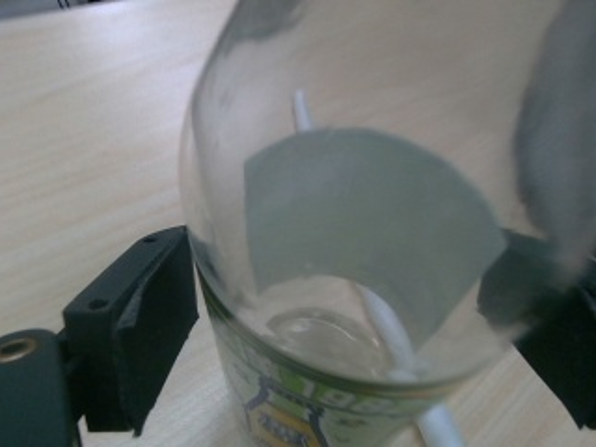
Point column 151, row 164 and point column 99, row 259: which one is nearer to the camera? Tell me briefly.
Point column 99, row 259 is the nearer one.

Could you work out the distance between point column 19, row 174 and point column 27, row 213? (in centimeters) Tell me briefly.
I'd say 2.9 cm.

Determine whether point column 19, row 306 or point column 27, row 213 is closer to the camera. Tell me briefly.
The closer one is point column 19, row 306.

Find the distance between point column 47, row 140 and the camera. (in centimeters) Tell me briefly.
About 23.1 cm.

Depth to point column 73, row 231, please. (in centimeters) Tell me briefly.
Looks like 19.4 cm.

